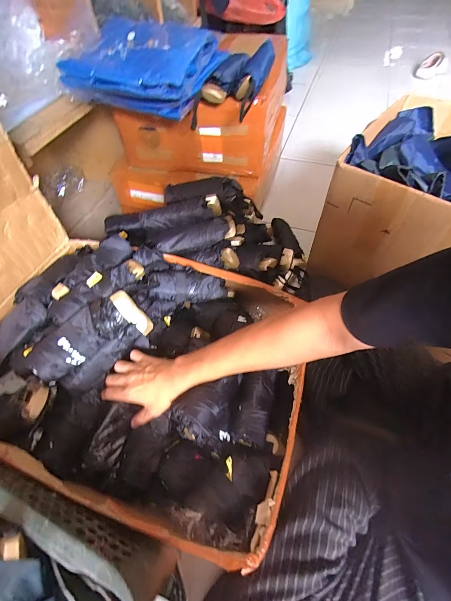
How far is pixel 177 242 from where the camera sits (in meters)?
0.595

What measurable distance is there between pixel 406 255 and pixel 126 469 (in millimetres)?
587

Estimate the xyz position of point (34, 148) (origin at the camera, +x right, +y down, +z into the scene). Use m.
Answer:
(-0.375, -0.299, 0.562)

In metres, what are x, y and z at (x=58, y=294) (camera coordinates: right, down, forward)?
(-0.291, -0.010, 0.498)

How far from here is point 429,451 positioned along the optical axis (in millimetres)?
407

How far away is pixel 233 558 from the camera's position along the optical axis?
0.318 meters

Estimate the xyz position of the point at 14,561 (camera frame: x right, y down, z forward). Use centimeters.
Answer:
(-15.2, 18.8, 20.6)

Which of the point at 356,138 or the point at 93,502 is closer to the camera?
the point at 93,502

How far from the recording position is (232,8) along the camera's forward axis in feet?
3.378

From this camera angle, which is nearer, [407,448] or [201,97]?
[407,448]

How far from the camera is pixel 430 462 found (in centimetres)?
39.9

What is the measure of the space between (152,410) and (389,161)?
2.137 feet

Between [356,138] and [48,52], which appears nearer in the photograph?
[356,138]

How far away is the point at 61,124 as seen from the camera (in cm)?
60.8

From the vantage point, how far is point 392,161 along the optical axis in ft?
1.908

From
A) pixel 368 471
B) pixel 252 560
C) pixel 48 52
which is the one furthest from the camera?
pixel 48 52

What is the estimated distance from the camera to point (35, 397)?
0.410 meters

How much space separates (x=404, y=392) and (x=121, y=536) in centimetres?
44.6

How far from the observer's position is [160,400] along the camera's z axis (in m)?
0.439

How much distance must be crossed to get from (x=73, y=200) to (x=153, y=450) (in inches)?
30.86

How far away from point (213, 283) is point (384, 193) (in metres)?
0.327

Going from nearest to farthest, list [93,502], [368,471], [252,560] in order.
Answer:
1. [252,560]
2. [93,502]
3. [368,471]

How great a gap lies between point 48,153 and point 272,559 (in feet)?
3.707
